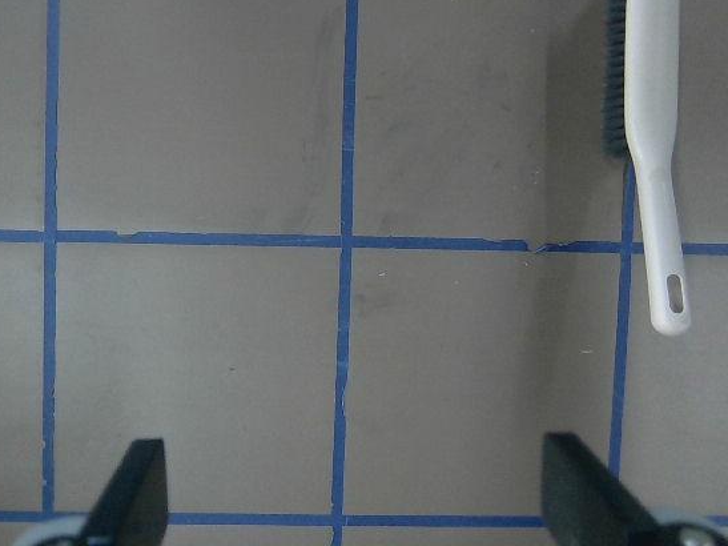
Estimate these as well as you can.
Q: how far is the hand from the white brush handle seen at (652, 12) at the finger tips
Round it. Reply in plain English.
A: The distance from the fingertips to the white brush handle seen at (652, 12) is 44 centimeters.
